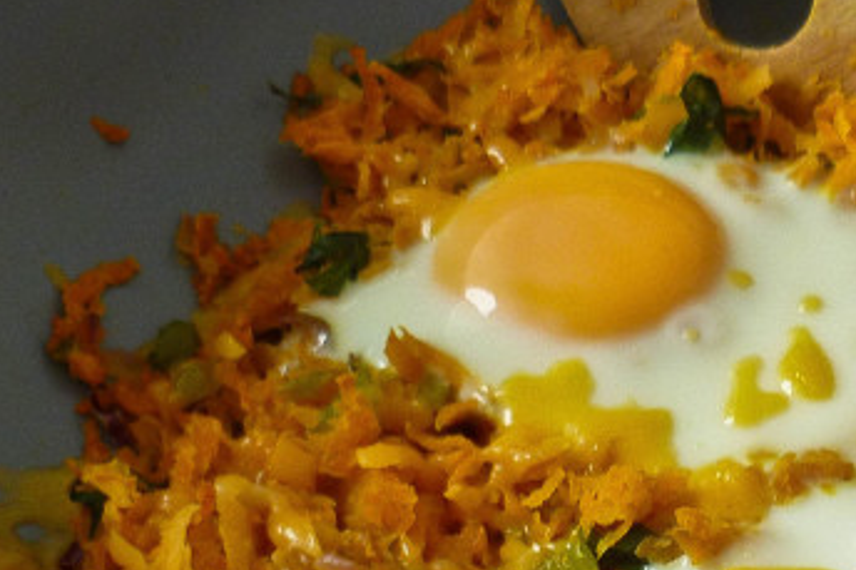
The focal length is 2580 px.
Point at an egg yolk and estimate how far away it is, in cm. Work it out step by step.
Pixel: (581, 247)
Edge pixels: (436, 247), (725, 247)
Size in pixels = 725 − 436 = 289 px
Actual size ≈ 4.0 cm
Distance from the camera = focal length × actual size / size in pixels = 2580 × 4.0 / 289 = 35.7 cm
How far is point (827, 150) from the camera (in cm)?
37.3
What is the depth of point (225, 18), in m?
0.366
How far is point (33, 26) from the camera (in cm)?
34.6
